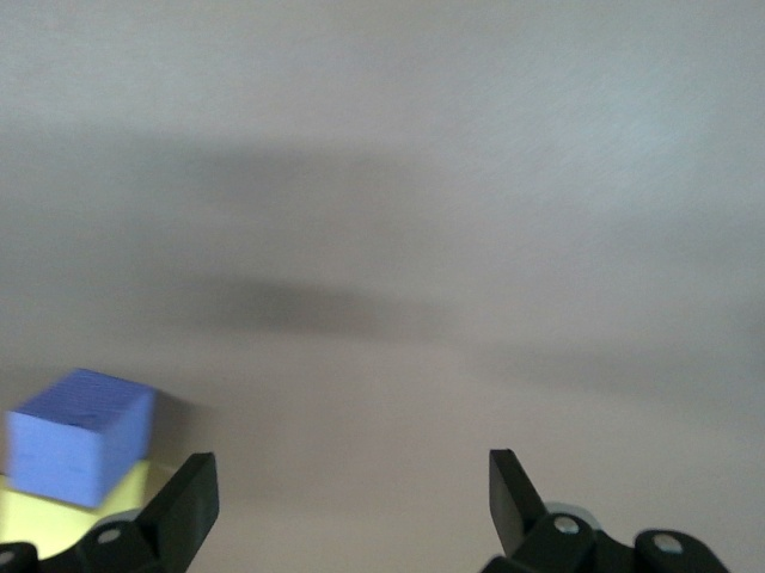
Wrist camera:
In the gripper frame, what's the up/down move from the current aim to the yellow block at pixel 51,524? 12.3 centimeters down
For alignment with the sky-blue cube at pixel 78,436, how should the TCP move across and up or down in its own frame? 18.8 centimeters to the left; 5.2 centimeters down
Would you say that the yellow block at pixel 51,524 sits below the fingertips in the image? yes
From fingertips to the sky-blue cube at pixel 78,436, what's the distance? 23.5 centimeters
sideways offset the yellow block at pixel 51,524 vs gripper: 22.0 centimeters to the left
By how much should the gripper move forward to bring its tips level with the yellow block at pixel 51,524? 14.5 centimeters
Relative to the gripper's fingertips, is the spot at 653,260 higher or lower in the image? higher
